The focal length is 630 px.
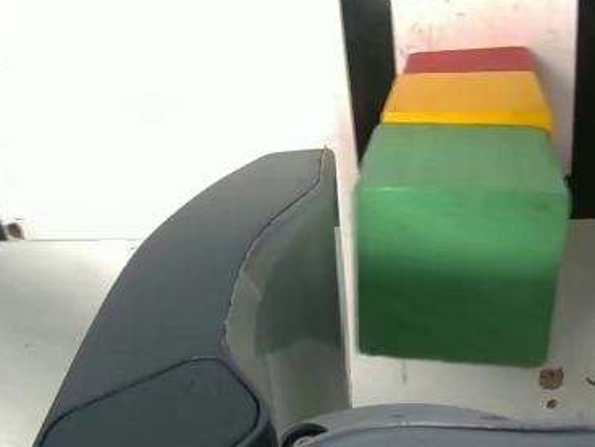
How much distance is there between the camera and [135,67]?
9.77 inches

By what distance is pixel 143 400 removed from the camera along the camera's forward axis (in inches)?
2.83

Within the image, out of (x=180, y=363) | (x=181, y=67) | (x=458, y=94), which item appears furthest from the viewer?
(x=181, y=67)

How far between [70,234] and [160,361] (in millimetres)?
233

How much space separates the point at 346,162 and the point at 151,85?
83 mm

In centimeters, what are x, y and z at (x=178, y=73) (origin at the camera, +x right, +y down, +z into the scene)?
(-4.6, -5.8, 24.6)

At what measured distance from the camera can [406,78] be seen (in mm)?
183

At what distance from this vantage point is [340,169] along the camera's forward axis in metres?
0.248

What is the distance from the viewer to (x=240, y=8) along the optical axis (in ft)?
0.751

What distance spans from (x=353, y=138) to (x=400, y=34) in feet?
0.140

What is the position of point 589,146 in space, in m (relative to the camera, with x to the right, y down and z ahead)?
(0.106, -0.028, 0.223)

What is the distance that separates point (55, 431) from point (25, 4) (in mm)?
221

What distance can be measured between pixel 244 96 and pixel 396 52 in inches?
2.38

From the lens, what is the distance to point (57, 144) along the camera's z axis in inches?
10.71

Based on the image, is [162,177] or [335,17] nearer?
[335,17]

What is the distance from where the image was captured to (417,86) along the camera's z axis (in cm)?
17.2

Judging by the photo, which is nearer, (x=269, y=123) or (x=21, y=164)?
(x=269, y=123)

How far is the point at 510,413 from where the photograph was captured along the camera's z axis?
0.285 meters

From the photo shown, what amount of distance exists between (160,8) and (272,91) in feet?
0.167

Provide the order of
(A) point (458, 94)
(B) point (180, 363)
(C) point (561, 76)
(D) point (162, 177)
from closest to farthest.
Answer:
(B) point (180, 363) < (A) point (458, 94) < (C) point (561, 76) < (D) point (162, 177)

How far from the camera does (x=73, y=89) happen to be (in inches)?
10.18

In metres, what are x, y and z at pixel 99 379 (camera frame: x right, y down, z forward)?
(-0.023, 0.018, 0.076)

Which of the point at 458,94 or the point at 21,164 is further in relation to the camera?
the point at 21,164
